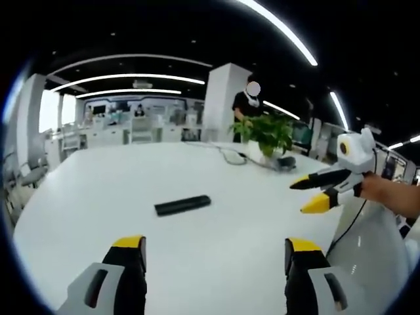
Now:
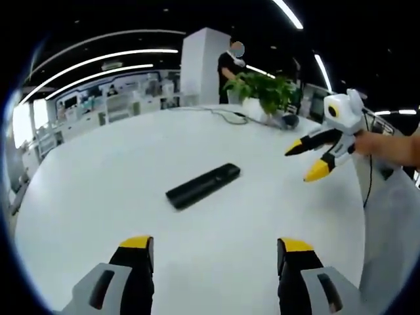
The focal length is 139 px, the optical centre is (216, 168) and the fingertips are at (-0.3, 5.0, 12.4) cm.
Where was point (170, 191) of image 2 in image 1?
[159, 204]
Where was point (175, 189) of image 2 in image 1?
[162, 204]
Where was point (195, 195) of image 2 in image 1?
[174, 210]
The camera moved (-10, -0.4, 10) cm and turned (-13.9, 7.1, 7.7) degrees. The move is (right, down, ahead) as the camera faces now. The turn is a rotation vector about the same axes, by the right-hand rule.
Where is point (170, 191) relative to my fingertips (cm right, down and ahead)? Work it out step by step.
Same point in image 1: (159, 204)
Lens distortion: too large to triangulate
Estimated depth ≈ 21.2 cm
Right of the camera ≈ -7.3 cm
Down from the camera ≈ 3.6 cm
From the fingertips = (right, down, depth) - fingertips = (-7.3, 3.6, 21.2) - (-0.3, 5.0, 12.4) = (-7.0, -1.4, 8.8) cm
Between the fingers? no
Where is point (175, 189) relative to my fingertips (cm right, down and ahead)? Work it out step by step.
Same point in image 1: (162, 204)
Lens distortion: too large to triangulate
Estimated depth ≈ 21.6 cm
Right of the camera ≈ -6.7 cm
Down from the camera ≈ 3.3 cm
From the fingertips = (right, down, depth) - fingertips = (-6.7, 3.3, 21.6) - (-0.3, 5.0, 12.4) = (-6.4, -1.7, 9.2) cm
Between the fingers? no
